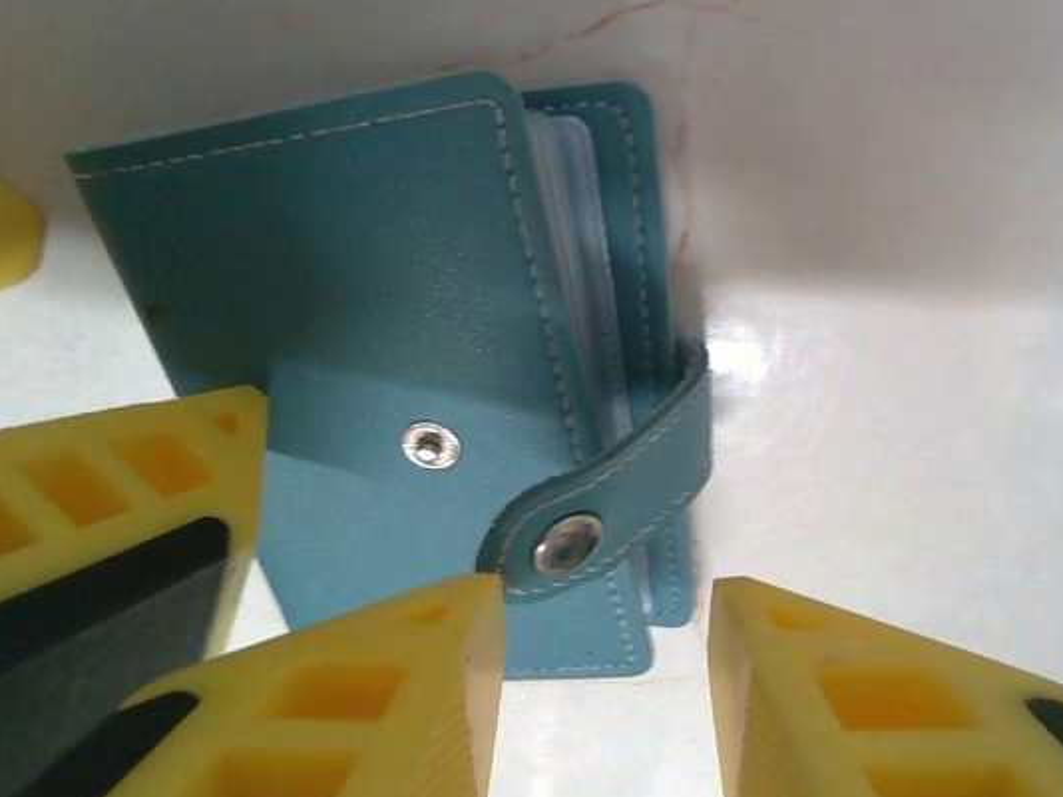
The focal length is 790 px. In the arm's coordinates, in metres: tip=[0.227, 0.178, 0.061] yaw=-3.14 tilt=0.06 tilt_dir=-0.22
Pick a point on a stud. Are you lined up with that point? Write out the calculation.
Stud: pixel (428, 443)
Where the gripper would land: (612, 552)
Gap right in the image ≈ -0.029 m
Gap up in the image ≈ 0.004 m
Image right, in the arm's axes = (cos(yaw), sin(yaw)) = (cos(-3.14), sin(-3.14)) = (-1.000, -0.002)
Image up, in the arm's axes = (-sin(yaw), cos(yaw)) = (0.002, -1.000)
Move = gap right × image right + gap up × image up = -0.029 × (-1.000, -0.002) + 0.004 × (0.002, -1.000) = (0.029, -0.004) m
Target = tip + move = (0.227, 0.178) + (0.029, -0.004) = (0.256, 0.174) m
Length of the move = √(0.029² + (-0.004)²) = 0.029 m
Lined up (within 0.02 m)? 0.029 ≥ 0.02, so no
